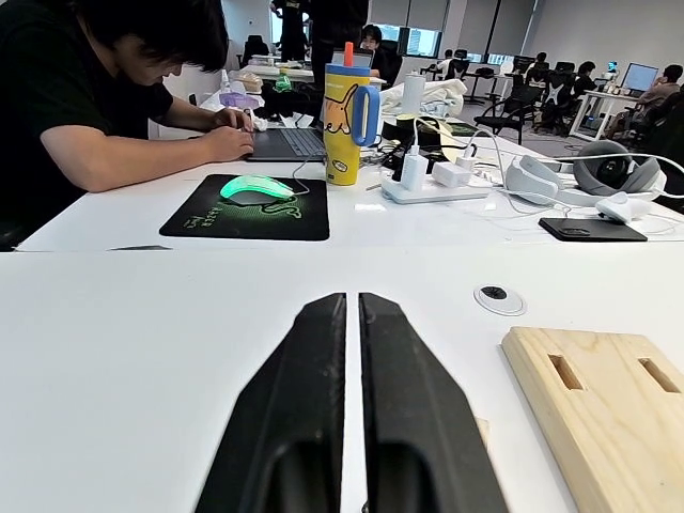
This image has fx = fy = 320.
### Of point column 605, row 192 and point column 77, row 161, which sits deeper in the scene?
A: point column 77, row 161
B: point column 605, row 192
B: point column 605, row 192

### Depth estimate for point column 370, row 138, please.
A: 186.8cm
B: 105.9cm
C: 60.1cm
C: 60.1cm

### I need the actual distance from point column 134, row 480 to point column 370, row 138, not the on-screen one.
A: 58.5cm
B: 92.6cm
A: 58.5cm

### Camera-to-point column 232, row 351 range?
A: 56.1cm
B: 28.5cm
B: 28.5cm

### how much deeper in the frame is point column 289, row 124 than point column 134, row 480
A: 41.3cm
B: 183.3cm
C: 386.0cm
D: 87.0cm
D: 87.0cm

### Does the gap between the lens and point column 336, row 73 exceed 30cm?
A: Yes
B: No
A: Yes

